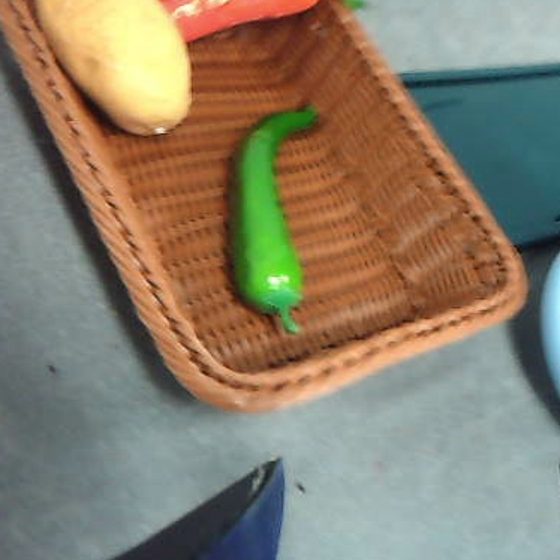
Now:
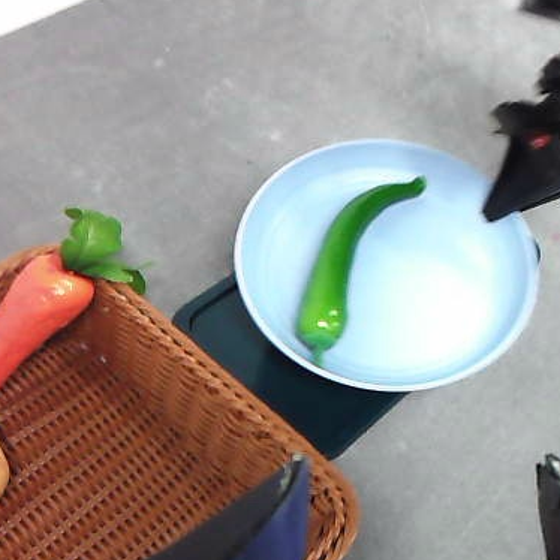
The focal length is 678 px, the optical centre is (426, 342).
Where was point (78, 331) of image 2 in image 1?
[269, 39]
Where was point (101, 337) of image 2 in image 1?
[292, 52]
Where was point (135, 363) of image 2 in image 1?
[323, 87]
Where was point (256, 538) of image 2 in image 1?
on the gripper
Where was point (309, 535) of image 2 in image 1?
[461, 295]
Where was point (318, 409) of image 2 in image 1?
hidden
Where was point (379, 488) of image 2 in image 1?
hidden
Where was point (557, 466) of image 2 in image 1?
on the gripper
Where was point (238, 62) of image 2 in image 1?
out of view
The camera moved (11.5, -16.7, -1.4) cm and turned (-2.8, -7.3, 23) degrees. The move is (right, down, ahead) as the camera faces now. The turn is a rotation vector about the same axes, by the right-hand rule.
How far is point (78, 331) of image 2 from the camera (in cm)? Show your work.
In image 1: (269, 39)
Lens distortion: small
Corrected for the turn = (269, 39) rotated by (2.8, 7.3, -23) degrees = (243, 78)
Parallax in y = 78 - 331 = -253 px
Pixels from centre = 78 - 342 = -264 px
Depth = (focal length × move down - pixels from centre × move ahead) / parallax = (678 × (-16.7) - (-264) × (-1.4)) / (-253) = (-11322.6 - 369.6) / (-253) = -11692.2 / (-253) = 46.2 cm
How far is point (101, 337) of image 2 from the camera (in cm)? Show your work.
In image 1: (292, 52)
Lens distortion: small
Corrected for the turn = (292, 52) rotated by (2.8, 7.3, -23) degrees = (268, 80)
Parallax in y = 80 - 337 = -257 px
Pixels from centre = 80 - 342 = -262 px
Depth = (focal length × move down - pixels from centre × move ahead) / parallax = (678 × (-16.7) - (-262) × (-1.4)) / (-257) = (-11322.6 - 366.8) / (-257) = -11689.4 / (-257) = 45.5 cm
